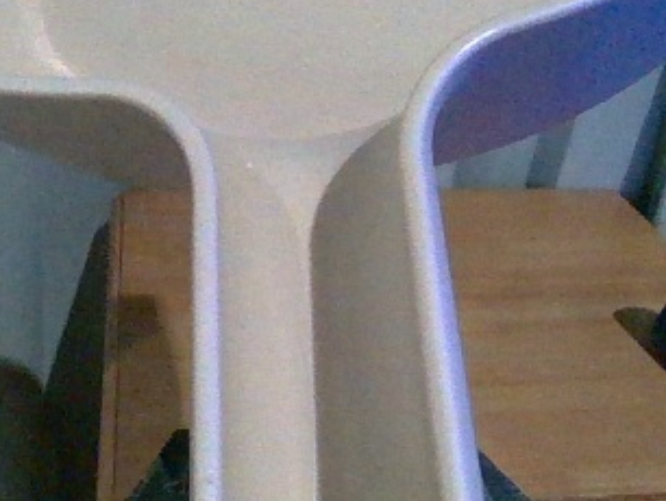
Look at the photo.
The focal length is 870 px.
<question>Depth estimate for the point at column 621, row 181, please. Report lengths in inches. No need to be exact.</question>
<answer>about 35in</answer>
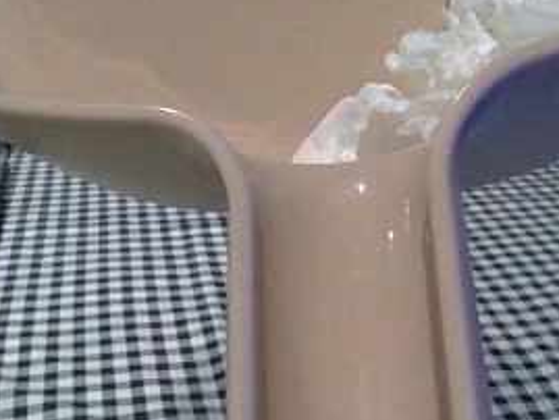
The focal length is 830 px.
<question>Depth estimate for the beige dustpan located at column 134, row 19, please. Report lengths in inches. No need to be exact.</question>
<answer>about 8in</answer>
